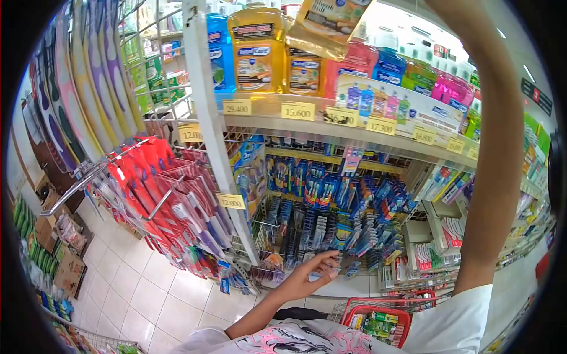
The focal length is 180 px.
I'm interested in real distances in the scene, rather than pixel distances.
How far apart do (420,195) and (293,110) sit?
0.54 m

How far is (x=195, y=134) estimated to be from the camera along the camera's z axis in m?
0.23

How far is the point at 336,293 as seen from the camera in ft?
3.96

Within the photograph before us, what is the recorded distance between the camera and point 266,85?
10.40 inches

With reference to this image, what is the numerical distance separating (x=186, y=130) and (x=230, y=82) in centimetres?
12.8

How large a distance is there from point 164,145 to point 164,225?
0.14 metres

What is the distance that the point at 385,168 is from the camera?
758 millimetres

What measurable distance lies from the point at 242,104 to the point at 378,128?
0.22 metres

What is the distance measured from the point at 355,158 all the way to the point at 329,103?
0.38 meters

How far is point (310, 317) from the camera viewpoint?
0.52 meters

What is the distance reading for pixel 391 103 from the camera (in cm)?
23.0

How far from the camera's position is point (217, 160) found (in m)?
0.23

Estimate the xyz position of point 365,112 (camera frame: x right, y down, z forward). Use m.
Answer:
(0.122, -0.094, 0.247)

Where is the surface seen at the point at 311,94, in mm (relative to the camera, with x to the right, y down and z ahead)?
(44, -139, 293)

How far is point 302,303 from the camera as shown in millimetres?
1253

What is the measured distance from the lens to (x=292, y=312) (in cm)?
51.8

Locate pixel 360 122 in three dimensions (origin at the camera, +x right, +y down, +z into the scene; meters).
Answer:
(0.115, -0.079, 0.256)
